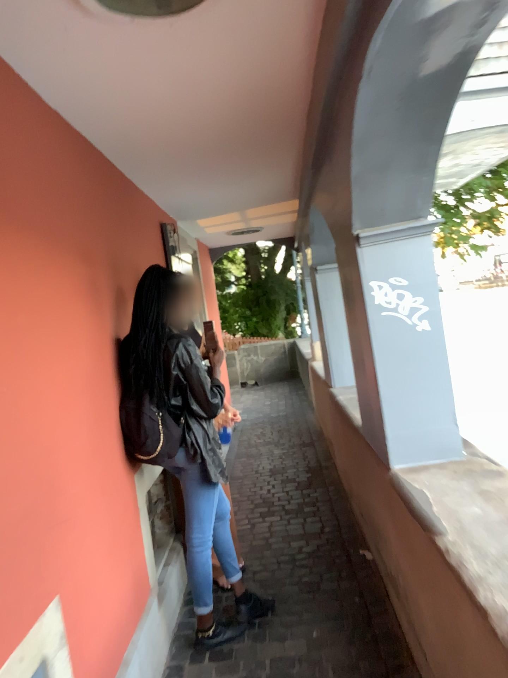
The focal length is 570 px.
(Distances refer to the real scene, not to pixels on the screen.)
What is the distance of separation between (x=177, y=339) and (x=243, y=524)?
1.89 meters

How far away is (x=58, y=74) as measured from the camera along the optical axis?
1.75m

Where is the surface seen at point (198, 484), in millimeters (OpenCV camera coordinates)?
(-225, 634, 2355)

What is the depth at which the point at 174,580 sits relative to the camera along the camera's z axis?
2.81m

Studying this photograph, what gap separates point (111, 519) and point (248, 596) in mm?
1103

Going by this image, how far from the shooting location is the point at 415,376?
2.16 metres

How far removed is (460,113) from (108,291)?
6.16 feet

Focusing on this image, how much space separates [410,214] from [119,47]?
1122 mm

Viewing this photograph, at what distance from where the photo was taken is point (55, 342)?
66.0 inches

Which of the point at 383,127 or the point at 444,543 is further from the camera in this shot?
the point at 383,127

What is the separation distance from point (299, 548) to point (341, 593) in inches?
21.7

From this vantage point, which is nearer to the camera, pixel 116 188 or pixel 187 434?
pixel 187 434

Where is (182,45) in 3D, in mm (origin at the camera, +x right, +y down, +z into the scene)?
(-206, -839, 1666)

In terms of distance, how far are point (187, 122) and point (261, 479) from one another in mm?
3120

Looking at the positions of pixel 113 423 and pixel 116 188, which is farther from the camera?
pixel 116 188

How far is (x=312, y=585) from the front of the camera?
281 centimetres

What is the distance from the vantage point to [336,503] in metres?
3.88

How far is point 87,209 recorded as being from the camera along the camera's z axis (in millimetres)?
2184

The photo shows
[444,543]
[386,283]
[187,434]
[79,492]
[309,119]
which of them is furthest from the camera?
[309,119]

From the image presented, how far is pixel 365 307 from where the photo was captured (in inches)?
82.9

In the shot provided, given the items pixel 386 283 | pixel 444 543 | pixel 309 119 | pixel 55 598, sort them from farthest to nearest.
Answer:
pixel 309 119 > pixel 386 283 > pixel 444 543 > pixel 55 598

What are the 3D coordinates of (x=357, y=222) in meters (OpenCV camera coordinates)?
(0.41, -0.43, 2.26)

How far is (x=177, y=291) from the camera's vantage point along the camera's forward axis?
96.4 inches
